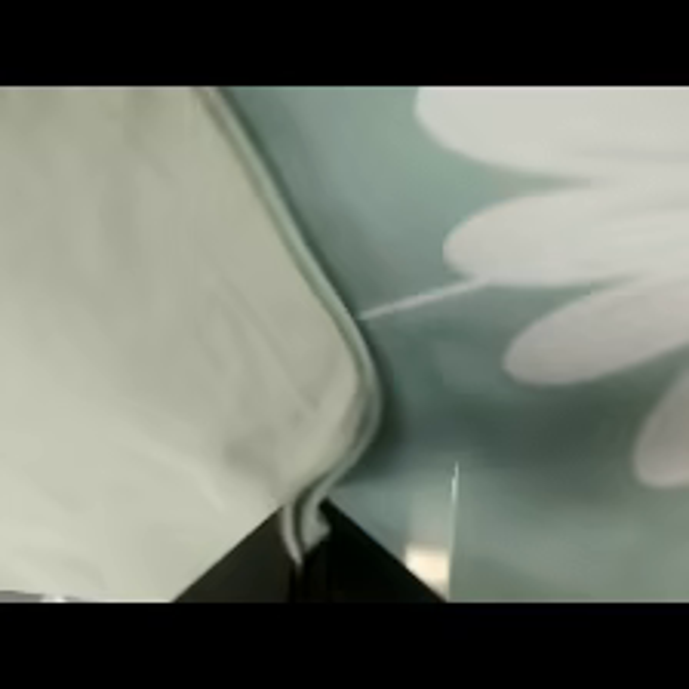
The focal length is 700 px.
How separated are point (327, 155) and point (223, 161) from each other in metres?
0.020

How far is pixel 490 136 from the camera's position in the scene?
0.331 ft

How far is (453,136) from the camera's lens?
10.4 centimetres

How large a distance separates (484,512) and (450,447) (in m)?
0.020

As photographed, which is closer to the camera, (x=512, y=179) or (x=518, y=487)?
(x=512, y=179)

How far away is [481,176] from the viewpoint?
0.348 ft

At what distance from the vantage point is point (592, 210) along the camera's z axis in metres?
0.102

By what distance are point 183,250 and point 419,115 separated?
0.187ft

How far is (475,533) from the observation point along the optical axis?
0.164 m

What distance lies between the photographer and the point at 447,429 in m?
0.146

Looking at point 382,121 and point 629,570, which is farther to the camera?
point 629,570

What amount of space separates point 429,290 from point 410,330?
0.011 meters

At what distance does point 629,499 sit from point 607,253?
0.055 m

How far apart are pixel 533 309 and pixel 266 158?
0.053 meters

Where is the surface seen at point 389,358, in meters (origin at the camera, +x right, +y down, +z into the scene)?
(0.018, -0.005, 0.140)

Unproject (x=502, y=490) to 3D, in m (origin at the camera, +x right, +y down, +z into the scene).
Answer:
(0.044, 0.023, 0.151)

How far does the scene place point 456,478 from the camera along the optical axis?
0.155 m

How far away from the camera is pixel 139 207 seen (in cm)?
13.9

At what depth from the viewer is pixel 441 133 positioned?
104 mm

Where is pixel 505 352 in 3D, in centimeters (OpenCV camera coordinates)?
(3.7, -0.6, 12.7)

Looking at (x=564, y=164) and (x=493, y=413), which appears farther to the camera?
(x=493, y=413)
